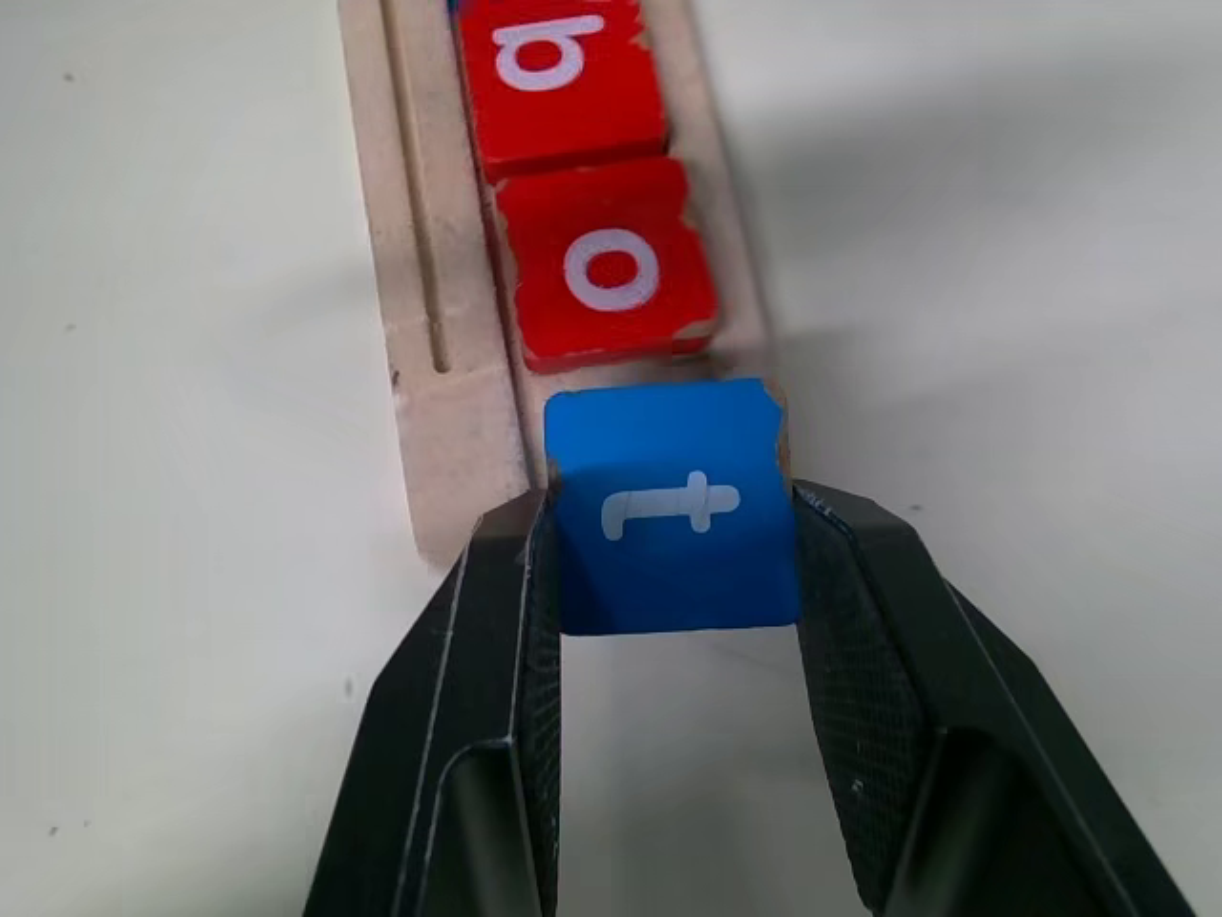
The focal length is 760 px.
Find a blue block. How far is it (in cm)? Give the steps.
Pixel: (673, 501)
Opposite edges: (662, 386), (681, 628)
Apparent span = √((681 − 662)² + (628 − 386)²) = 243 px
True span ≈ 3.1 cm
Distance = focal length × true span / apparent span = 760 × 3.1 / 243 = 9.7 cm
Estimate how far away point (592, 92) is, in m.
0.143
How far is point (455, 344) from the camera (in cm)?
14.4
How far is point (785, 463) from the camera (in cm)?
9.5
